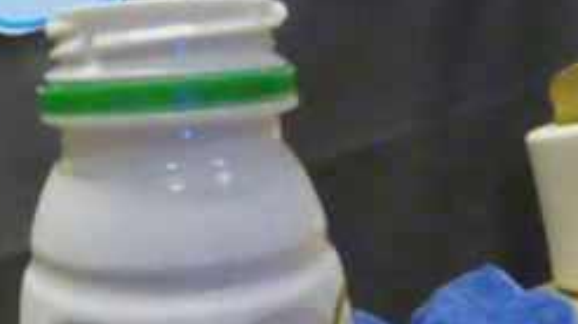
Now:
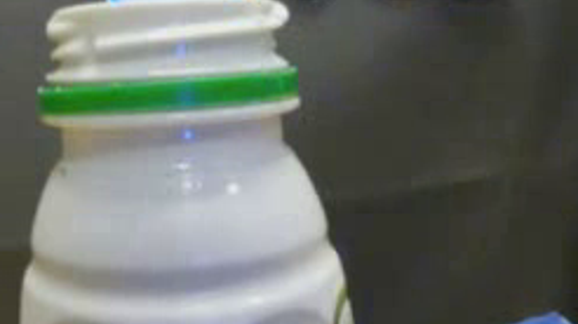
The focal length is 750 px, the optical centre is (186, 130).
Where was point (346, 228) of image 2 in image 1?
hidden
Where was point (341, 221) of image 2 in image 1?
hidden
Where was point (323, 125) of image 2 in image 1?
hidden
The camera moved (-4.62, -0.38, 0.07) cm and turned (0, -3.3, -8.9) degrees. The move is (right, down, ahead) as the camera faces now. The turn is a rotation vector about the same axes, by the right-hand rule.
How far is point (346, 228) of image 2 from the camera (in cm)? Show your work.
Match in image 1: hidden, so can't triangulate
Estimated depth ≈ 56.8 cm
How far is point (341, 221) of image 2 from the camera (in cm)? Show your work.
Match in image 1: hidden, so can't triangulate
Estimated depth ≈ 56.8 cm
